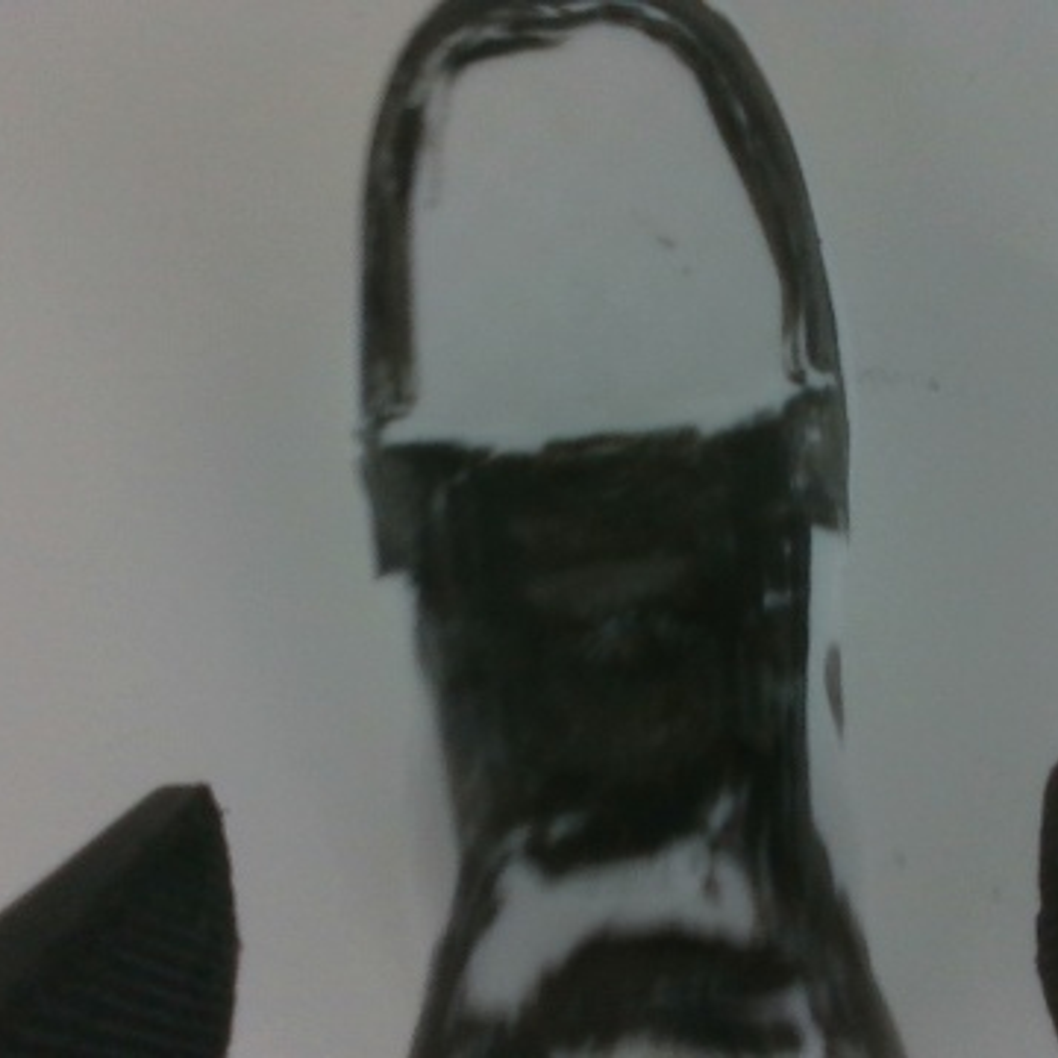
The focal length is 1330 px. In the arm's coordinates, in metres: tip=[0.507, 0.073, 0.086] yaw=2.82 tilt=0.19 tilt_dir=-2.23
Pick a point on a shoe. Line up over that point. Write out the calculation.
Shoe: pixel (603, 559)
Going straight down, the gripper lands at: (637, 836)
Offset right in the image ≈ -0.001 m
Offset up in the image ≈ 0.026 m
Image right, in the arm's axes = (cos(yaw), sin(yaw)) = (cos(2.82), sin(2.82)) = (-0.949, 0.316)
Image up, in the arm's axes = (-sin(yaw), cos(yaw)) = (-0.316, -0.949)
Move = offset right × image right + offset up × image up = -0.001 × (-0.949, 0.316) + 0.026 × (-0.316, -0.949) = (-0.007, -0.025) m
Target = tip + move = (0.507, 0.073) + (-0.007, -0.025) = (0.500, 0.048) m
Distance to move = √((-0.007)² + (-0.025)²) = 0.026 m
Lined up to begin with (within 0.02 m)? 0.026 ≥ 0.02, so no
